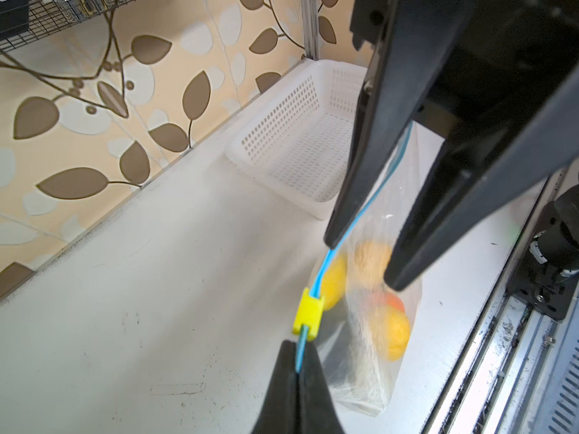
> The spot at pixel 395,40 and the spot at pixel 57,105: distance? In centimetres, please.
62.8 cm.
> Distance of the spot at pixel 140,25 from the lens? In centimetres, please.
49.6 cm.
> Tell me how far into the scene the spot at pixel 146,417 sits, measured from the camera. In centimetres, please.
37.1 cm.
